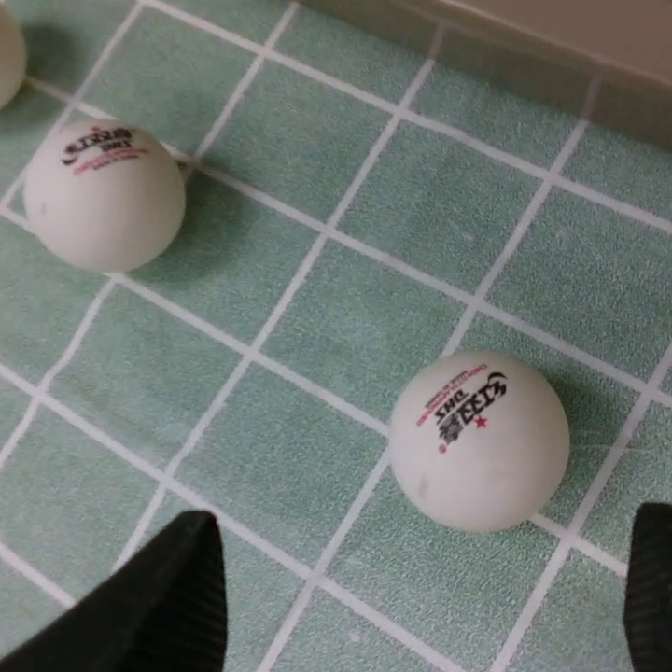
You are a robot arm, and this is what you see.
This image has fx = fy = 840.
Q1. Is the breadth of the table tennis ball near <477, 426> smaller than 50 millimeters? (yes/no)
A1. Yes.

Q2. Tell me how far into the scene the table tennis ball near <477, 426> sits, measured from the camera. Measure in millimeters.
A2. 169 millimeters or so.

